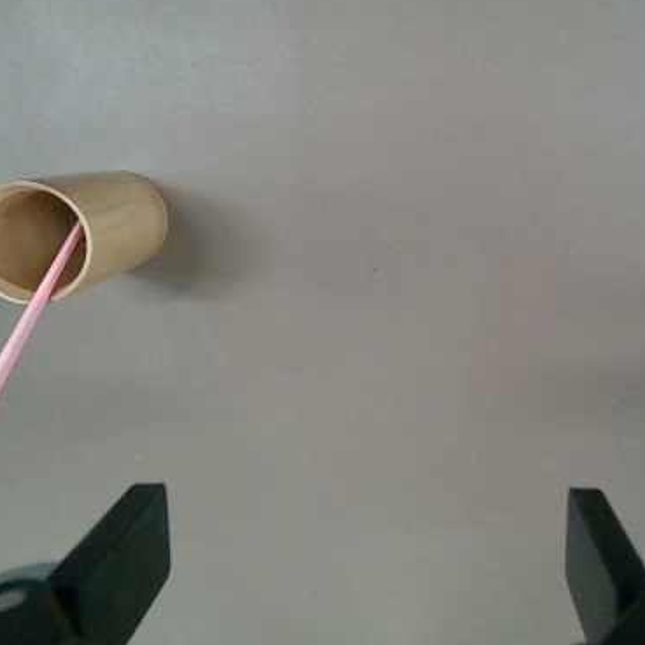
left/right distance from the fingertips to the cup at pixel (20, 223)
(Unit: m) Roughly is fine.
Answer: 0.26 left
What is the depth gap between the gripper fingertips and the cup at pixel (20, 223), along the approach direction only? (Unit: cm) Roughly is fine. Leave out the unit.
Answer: 31
